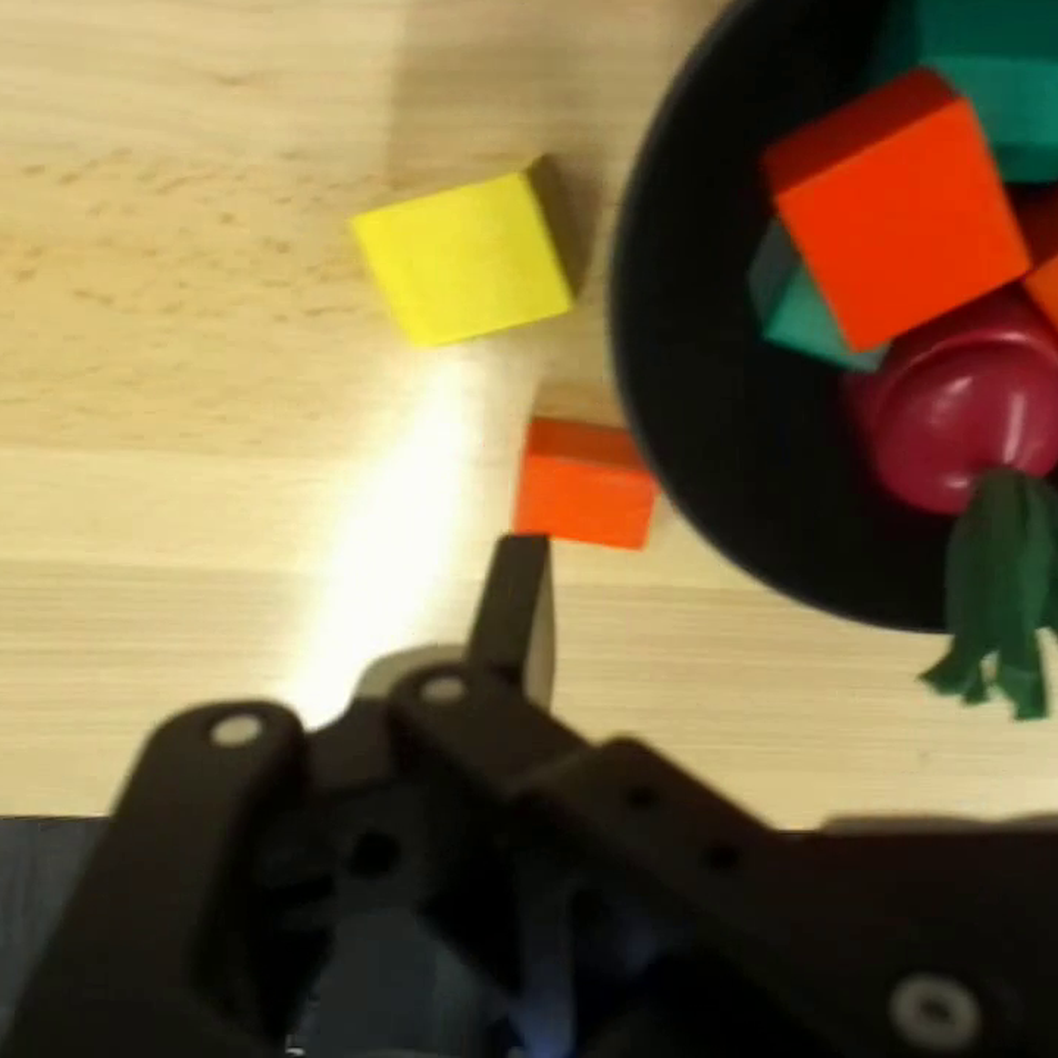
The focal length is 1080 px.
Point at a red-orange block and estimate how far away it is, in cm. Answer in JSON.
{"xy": [879, 174], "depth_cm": 19.1}
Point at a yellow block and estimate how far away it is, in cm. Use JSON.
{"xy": [460, 244], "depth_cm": 23.1}
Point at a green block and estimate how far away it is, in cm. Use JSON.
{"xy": [786, 299], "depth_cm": 23.3}
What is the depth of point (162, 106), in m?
0.243
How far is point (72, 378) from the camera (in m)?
0.285
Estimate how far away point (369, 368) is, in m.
0.286
